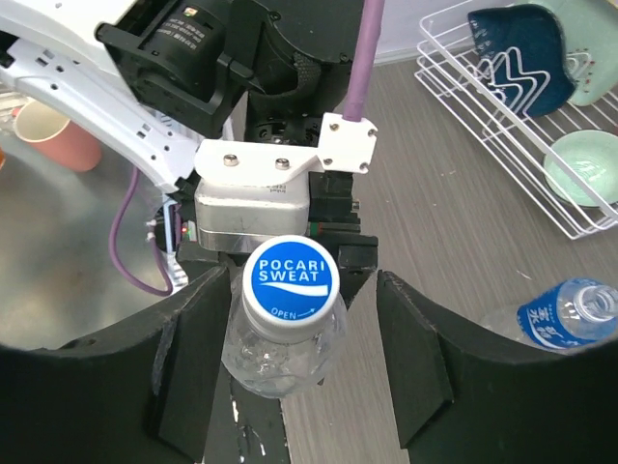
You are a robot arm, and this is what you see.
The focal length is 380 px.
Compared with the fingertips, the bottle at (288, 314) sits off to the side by 0.3 cm left.
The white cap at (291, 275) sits 4.3 cm from the gripper's fingertips.
